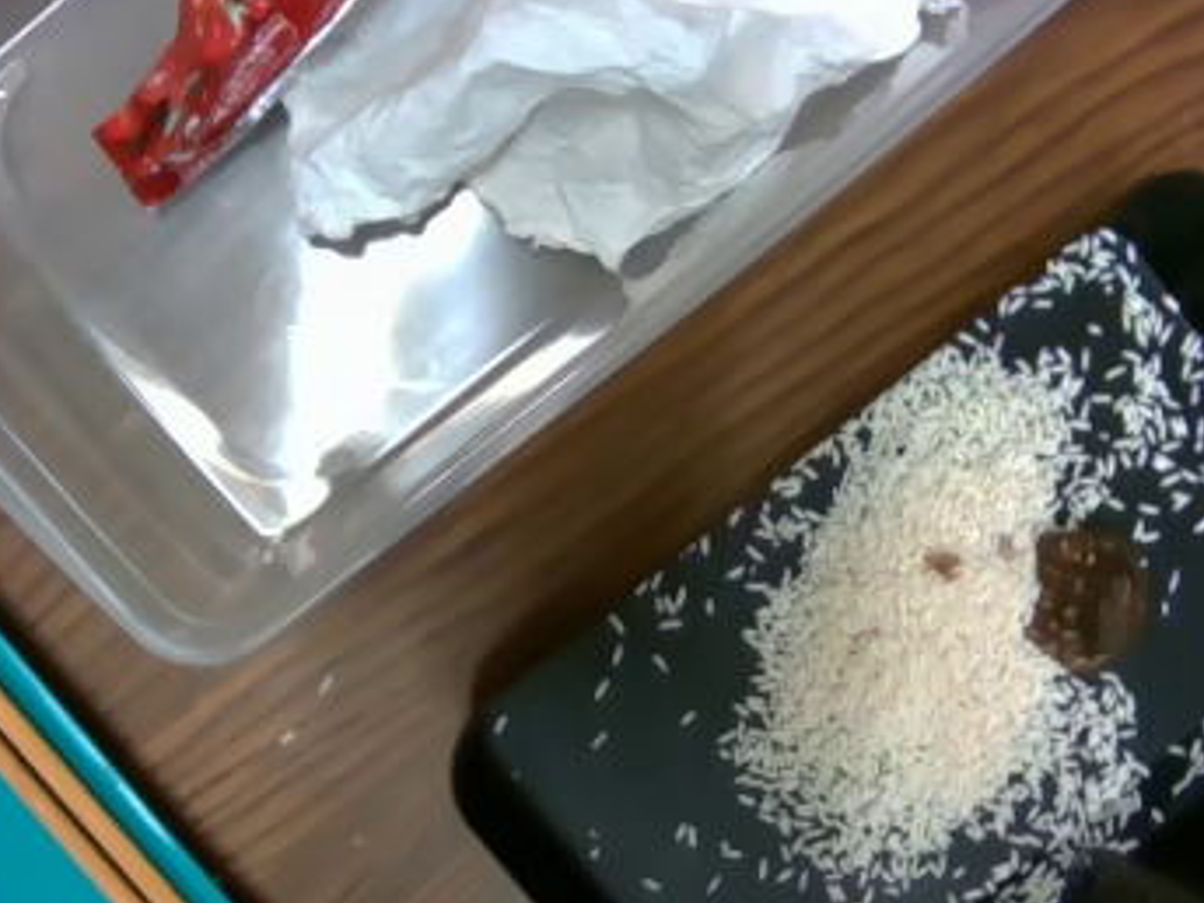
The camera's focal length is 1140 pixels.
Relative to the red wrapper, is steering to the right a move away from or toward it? away from
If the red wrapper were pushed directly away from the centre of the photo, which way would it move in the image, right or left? left
